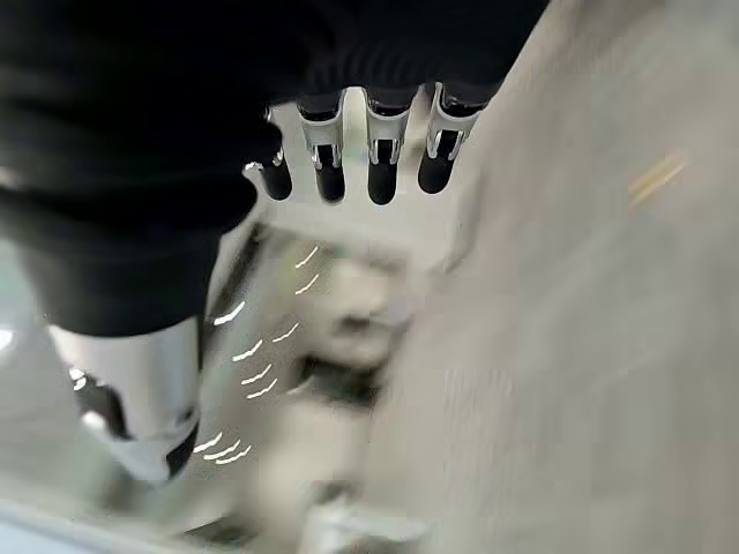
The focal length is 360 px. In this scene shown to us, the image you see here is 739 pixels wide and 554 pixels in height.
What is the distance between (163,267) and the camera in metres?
0.061

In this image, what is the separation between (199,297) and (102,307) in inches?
0.67

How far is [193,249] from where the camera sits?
2.48 inches

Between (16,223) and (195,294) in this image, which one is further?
(195,294)

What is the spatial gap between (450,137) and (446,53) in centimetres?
8.8

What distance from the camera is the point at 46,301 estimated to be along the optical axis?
0.066 m

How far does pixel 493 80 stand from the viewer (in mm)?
88

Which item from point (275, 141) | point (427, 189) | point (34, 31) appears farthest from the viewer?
point (427, 189)

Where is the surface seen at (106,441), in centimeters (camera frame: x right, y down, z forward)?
(-6.2, 3.8, 9.2)

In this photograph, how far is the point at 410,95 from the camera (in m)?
0.131

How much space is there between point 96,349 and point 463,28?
0.095 metres

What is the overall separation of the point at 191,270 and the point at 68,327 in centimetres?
2.6

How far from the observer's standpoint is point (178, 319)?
0.240 feet

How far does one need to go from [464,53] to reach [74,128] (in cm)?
7.1

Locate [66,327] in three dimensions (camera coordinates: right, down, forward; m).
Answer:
(-0.055, 0.006, 0.069)

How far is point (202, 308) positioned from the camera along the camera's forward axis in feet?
0.266

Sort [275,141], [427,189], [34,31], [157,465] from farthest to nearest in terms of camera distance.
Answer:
[427,189] → [157,465] → [275,141] → [34,31]

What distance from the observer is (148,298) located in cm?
6.5

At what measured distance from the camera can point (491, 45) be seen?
0.075 m

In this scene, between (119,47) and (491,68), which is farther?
(491,68)

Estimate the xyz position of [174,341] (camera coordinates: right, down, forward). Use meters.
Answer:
(-0.038, 0.010, 0.077)

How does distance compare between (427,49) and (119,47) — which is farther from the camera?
(427,49)

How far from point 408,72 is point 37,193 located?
6.8cm
